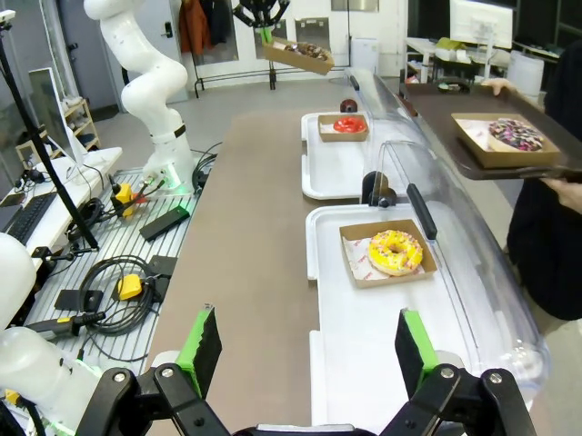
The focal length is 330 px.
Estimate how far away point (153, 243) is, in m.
0.872
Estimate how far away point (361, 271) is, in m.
0.543
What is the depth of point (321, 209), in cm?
64.6
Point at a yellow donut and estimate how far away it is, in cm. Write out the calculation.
Pixel: (395, 253)
Edges: (370, 241), (419, 263)
Size in the image = sqrt((419 - 370)**2 + (263 - 241)**2) = 54 px
Actual size ~ 9.2 cm
Distance from the camera = focal length * actual size / size in the image = 330 * 9.2 / 54 = 56.2 cm
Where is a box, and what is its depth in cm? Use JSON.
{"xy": [358, 232], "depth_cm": 59.7}
